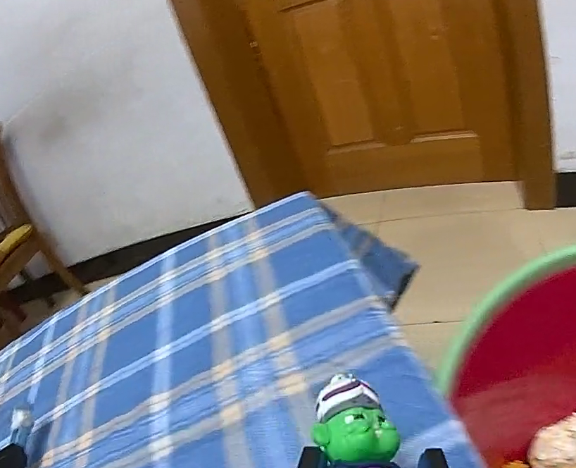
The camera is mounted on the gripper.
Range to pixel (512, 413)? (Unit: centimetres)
28.6cm.

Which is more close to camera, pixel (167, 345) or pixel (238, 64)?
Pixel (167, 345).

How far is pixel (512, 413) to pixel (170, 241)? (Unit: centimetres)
155.3cm.

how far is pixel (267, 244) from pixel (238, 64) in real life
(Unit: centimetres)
113.6cm.

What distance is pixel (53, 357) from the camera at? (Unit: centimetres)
35.2cm.

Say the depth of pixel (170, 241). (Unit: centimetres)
169.4cm.

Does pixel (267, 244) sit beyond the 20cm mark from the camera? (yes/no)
Yes.

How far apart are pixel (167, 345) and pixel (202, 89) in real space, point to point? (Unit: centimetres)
116.7cm.

